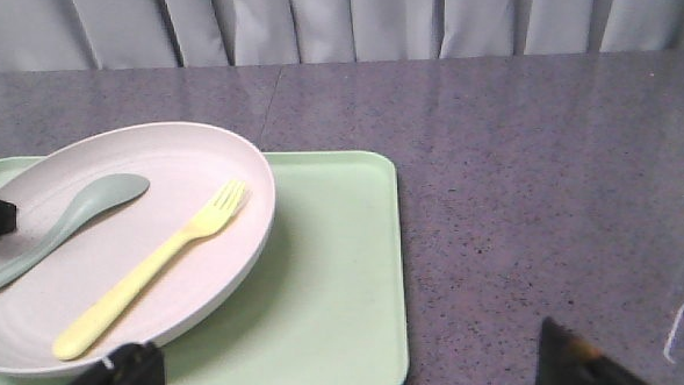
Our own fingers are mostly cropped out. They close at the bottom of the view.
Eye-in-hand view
lateral offset of the plate at [187, 159] from the gripper fingers? (in cm) Roughly is fine. Answer: Left: 13 centimeters.
lateral offset of the spoon from the gripper fingers? (in cm) Roughly is fine. Answer: Left: 19 centimeters.
What's nearer the fingertips, the tray at [308, 341] or the fork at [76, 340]? Answer: The tray.
Approach-axis distance from fingertips to the spoon, please. (in cm) Roughly is fine. Answer: Roughly 35 centimeters.
